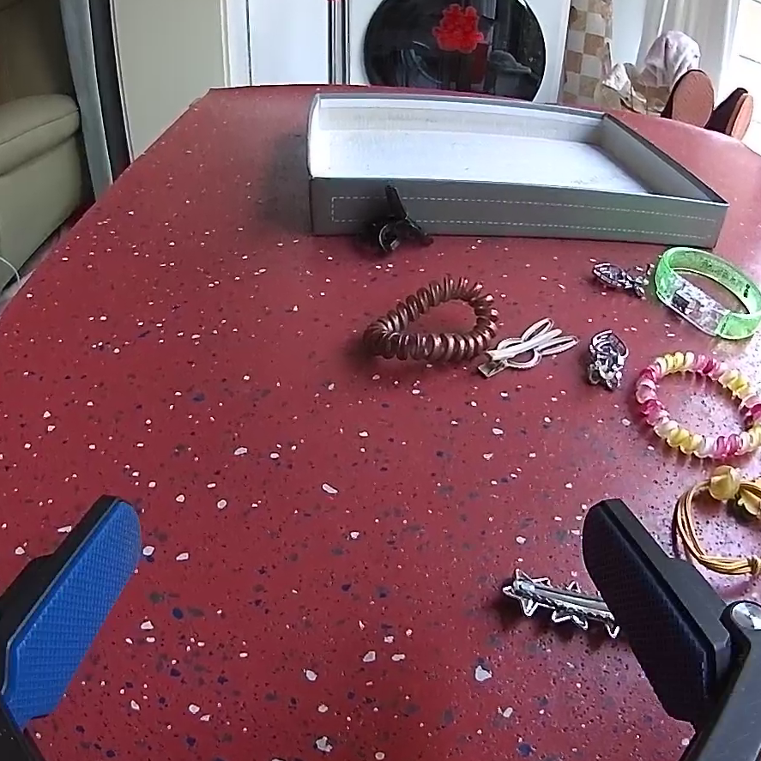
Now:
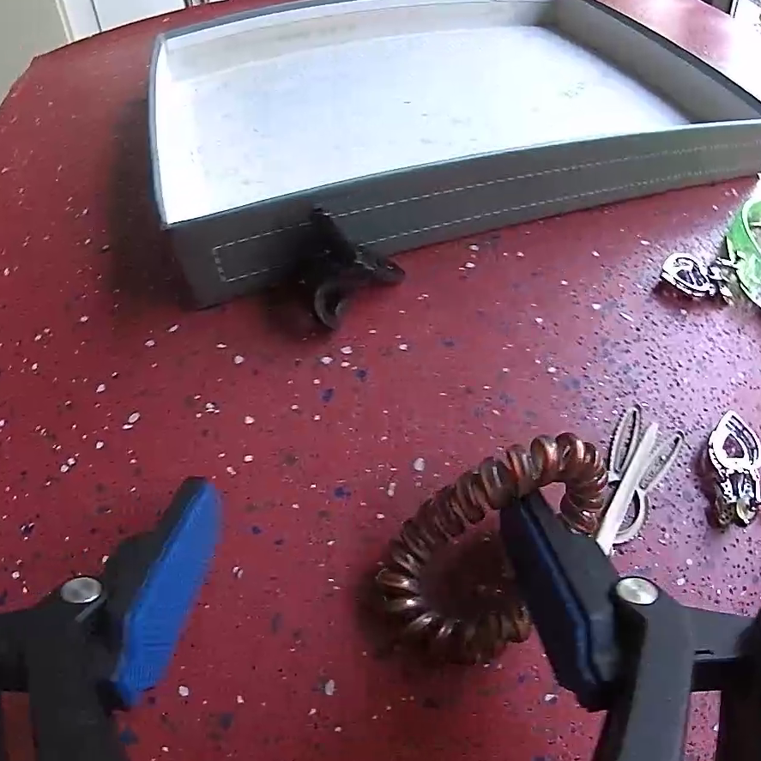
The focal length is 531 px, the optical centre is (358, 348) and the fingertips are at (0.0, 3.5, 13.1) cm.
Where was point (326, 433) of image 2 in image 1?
[367, 293]
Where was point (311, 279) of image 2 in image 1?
[379, 223]
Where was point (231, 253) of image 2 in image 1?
[339, 204]
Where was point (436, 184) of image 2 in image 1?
[462, 193]
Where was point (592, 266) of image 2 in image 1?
[550, 262]
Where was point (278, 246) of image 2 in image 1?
[366, 207]
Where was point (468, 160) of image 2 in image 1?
[488, 183]
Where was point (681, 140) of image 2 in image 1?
[632, 201]
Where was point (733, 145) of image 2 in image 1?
[680, 215]
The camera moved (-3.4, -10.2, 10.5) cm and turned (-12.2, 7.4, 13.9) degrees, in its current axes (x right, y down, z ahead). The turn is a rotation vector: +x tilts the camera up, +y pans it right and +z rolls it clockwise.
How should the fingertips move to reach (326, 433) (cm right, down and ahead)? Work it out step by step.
In image 1: (367, 293)
Lens distortion: small
Without the rotation = (367, 293) rotated by (12.2, -7.4, -13.9) degrees = (269, 182)
Disparity in y = 182 - 433 = -251 px
Pixels from centre = 182 - 348 = -166 px
Depth = (focal length * move down - pixels from centre * move ahead) / disparity = (531 * (-10.2) - (-166) * 10.5) / (-251) = (-5416.2 - (-1743)) / (-251) = -3673.2 / (-251) = 14.6 cm
Right of the camera = (x - centre x) * depth / focal length = (326 - 358) * 14.6 / 531 = -0.9 cm
Down from the camera = (y - centre y) * depth / focal length = (433 - 348) * 14.6 / 531 = 2.3 cm
From the fingertips = (right, down, depth) - fingertips = (-0.9, 2.3, 14.6) - (0.0, 3.5, 13.1) = (-0.9, -1.2, 1.5) cm
If I closed now, would that point be between the fingertips? no
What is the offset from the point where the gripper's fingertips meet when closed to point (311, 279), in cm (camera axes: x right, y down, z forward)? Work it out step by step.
In image 1: (379, 223)
Lens distortion: small
Without the rotation = (379, 223) rotated by (12.2, -7.4, -13.9) degrees = (262, 102)
Disparity in y = 102 - 279 = -177 px
Pixels from centre = 102 - 348 = -246 px
Depth = (focal length * move down - pixels from centre * move ahead) / disparity = (531 * (-10.2) - (-246) * 10.5) / (-177) = (-5416.2 - (-2583)) / (-177) = -2833.2 / (-177) = 16.0 cm
Right of the camera = (x - centre x) * depth / focal length = (311 - 358) * 16.0 / 531 = -1.4 cm
Down from the camera = (y - centre y) * depth / focal length = (279 - 348) * 16.0 / 531 = -2.1 cm
From the fingertips = (right, down, depth) - fingertips = (-1.4, -2.1, 16.0) - (0.0, 3.5, 13.1) = (-1.4, -5.6, 2.9) cm
If I closed now, would that point be between the fingertips? no
